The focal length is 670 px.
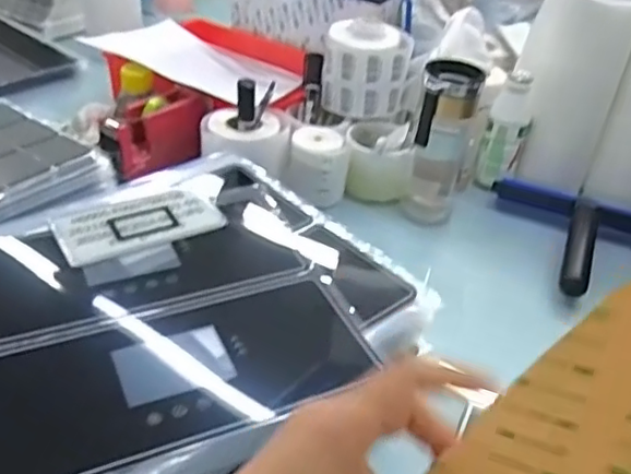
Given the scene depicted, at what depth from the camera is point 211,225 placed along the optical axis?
647mm

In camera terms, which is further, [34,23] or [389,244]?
[34,23]

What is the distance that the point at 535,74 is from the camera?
32.60 inches

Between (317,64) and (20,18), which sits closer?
(317,64)

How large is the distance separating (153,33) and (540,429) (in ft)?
2.843

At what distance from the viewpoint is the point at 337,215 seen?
2.706ft

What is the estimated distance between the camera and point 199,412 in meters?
0.468

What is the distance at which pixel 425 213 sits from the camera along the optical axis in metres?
0.823

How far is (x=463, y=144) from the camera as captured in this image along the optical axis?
2.507 ft

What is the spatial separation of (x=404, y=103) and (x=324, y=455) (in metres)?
0.672

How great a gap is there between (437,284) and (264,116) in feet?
1.008

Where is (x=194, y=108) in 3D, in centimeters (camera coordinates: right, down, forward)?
(-15.0, -15.9, 83.2)

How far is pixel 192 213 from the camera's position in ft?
2.117

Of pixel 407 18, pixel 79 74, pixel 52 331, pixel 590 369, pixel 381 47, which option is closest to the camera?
pixel 590 369

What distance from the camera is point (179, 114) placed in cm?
82.0

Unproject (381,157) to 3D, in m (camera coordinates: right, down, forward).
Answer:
(0.078, -0.094, 0.794)

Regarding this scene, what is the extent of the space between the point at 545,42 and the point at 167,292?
1.802 ft

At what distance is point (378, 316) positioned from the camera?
55.8 cm

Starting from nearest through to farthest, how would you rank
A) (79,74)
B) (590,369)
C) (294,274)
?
(590,369) < (294,274) < (79,74)

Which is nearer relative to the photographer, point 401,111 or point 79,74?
point 401,111

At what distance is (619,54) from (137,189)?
56.8 centimetres

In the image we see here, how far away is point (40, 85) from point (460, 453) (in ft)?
3.160

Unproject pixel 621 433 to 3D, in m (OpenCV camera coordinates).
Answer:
(0.109, 0.069, 0.238)
